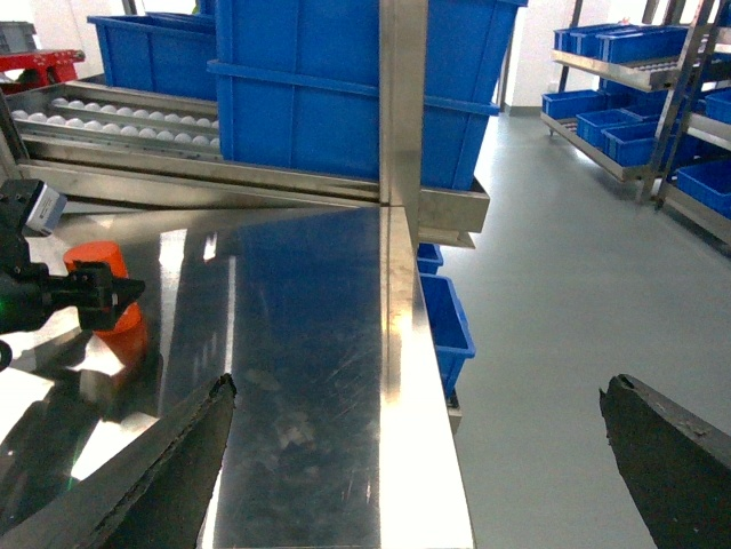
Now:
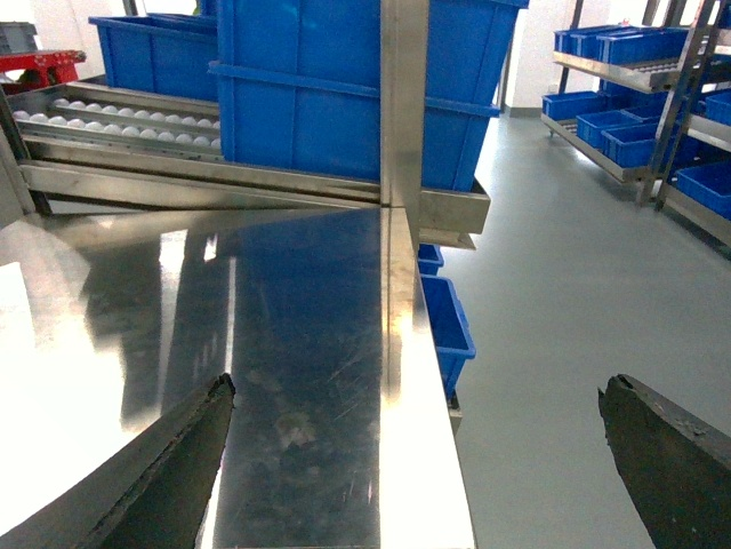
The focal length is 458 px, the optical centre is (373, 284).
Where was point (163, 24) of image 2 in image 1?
[162, 23]
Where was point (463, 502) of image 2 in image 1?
[462, 502]
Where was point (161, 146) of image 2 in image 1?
[160, 146]
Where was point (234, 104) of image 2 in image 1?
[233, 103]
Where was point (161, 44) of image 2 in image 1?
[160, 43]
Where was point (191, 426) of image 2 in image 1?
on the gripper
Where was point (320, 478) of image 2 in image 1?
[318, 478]
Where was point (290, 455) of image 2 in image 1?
[289, 455]
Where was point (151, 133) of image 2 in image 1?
[150, 132]
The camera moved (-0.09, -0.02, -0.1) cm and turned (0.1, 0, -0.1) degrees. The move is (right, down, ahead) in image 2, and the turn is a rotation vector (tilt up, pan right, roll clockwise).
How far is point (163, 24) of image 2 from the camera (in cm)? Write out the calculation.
In image 1: (162, 23)
Lens distortion: small
Without the rotation = (162, 23) rotated by (-0.1, 0, 0.1) degrees = (163, 24)
Shift in x = 163 - 163 = 0 px, too small to triangulate
Depth by eye ≈ 119.7 cm
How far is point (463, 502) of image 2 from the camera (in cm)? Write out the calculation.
In image 1: (462, 502)
Lens distortion: small
Without the rotation = (462, 502) rotated by (-0.1, 0, 0.1) degrees = (462, 503)
Shift in x = 462 - 463 = -1 px, too small to triangulate
Depth by eye ≈ 29.4 cm
